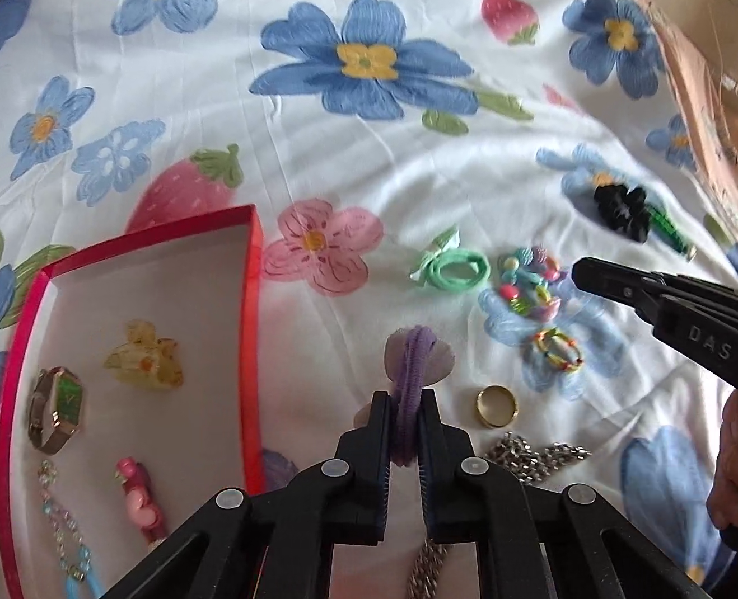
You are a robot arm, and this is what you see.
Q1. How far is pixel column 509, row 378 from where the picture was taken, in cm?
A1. Looks like 17.2 centimetres.

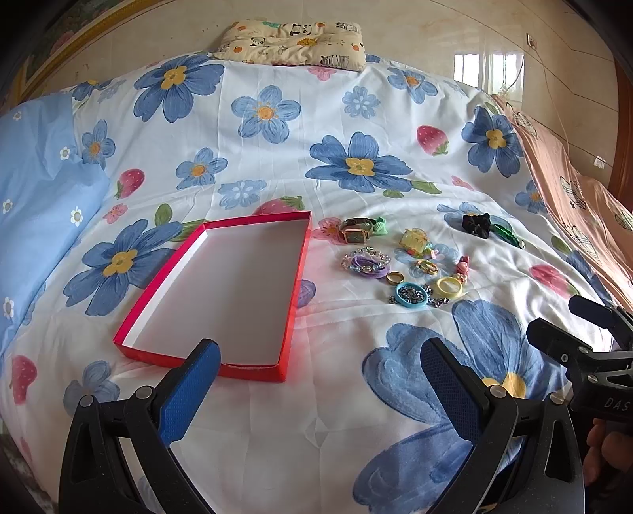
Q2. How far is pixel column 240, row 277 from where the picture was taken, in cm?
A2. Looks like 31.9 centimetres.

